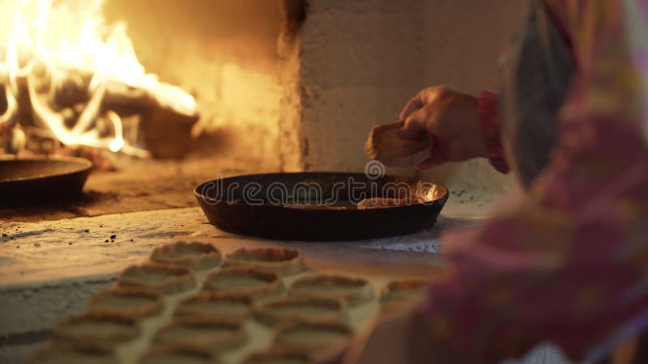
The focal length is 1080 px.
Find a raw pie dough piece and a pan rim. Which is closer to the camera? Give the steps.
Raw pie dough piece: pixel (301, 311), depth ≈ 94.1 cm
Pan rim: pixel (337, 212), depth ≈ 124.5 cm
Comparison: 94.1 < 124.5
Answer: raw pie dough piece
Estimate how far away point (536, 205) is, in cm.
70.6
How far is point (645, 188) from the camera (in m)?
0.674
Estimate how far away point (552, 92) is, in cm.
86.0
